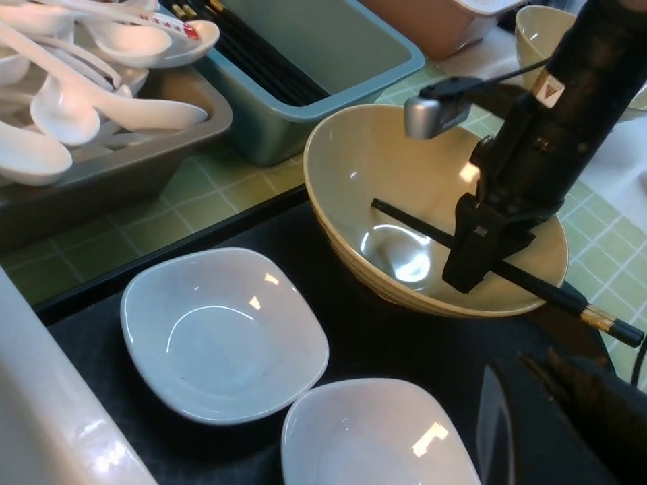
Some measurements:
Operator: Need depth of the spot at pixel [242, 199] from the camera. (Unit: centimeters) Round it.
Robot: Somewhere near 53 centimetres.
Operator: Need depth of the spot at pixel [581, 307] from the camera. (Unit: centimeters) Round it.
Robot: Somewhere near 41 centimetres.
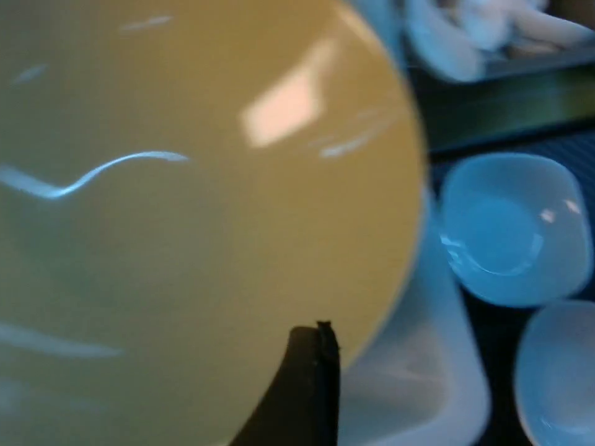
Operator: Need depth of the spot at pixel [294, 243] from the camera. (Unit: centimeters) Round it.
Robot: Somewhere near 27 centimetres.
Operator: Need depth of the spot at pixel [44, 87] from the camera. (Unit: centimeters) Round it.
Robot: Somewhere near 25 centimetres.
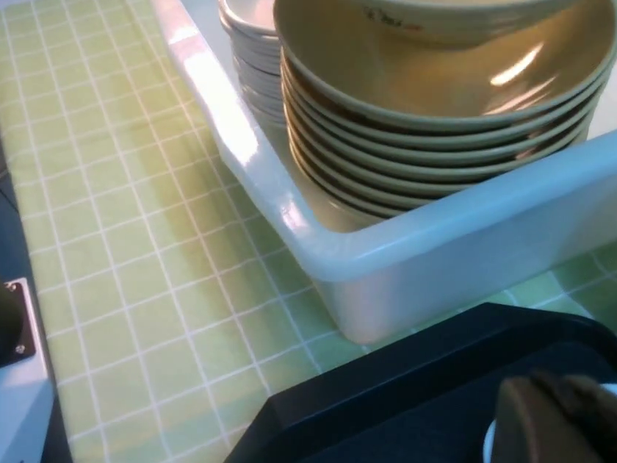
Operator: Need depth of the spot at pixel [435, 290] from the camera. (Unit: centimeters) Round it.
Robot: Somewhere near 46 centimetres.
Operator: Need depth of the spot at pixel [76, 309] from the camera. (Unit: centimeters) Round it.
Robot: Somewhere near 55 centimetres.
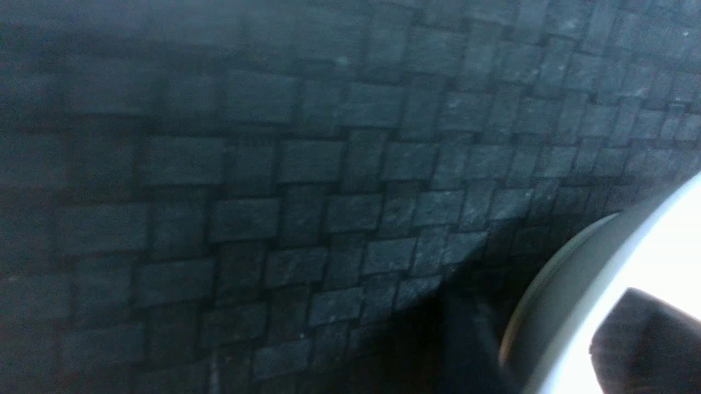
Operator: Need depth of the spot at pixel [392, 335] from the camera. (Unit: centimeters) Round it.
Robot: Somewhere near 11 centimetres.
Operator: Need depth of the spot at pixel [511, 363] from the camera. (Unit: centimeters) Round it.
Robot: Somewhere near 9 centimetres.
